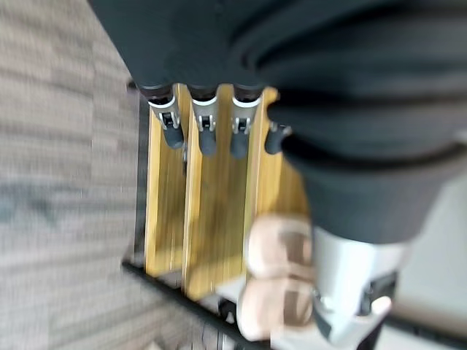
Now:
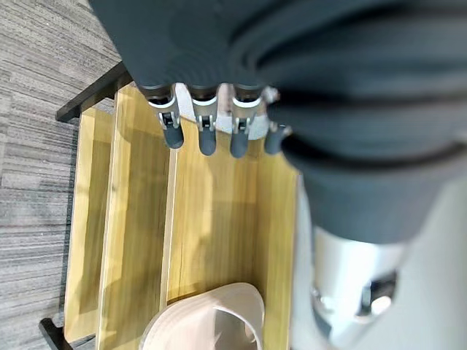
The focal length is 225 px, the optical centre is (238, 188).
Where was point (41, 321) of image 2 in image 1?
[122, 260]
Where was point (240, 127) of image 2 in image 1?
on the gripper
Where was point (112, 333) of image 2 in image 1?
[194, 256]
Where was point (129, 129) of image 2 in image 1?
hidden
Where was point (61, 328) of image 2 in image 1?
[140, 264]
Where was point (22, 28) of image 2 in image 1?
hidden
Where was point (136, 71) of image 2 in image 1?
on the gripper
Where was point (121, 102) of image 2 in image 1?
hidden
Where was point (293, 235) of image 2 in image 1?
hidden
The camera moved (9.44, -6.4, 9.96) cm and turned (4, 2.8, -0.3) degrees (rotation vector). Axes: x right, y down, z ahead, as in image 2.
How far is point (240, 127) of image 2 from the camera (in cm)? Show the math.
In image 1: it moves with the camera, so can't triangulate
Estimated depth ≈ 14.8 cm
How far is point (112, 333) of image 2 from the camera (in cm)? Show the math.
In image 1: (194, 256)
Lens distortion: small
Without the rotation = (194, 256) rotated by (-4, -2.8, 0.3) degrees = (181, 274)
Shift in x = 181 - 112 = 69 px
Pixels from centre = 181 - 238 = -57 px
Depth = (focal length * move right - pixels from centre * move ahead) / shift = (225 * 9.44 - (-57) * 9.96) / 69 = (2124 - (-567.72)) / 69 = 2691.72 / 69 = 39.0 cm
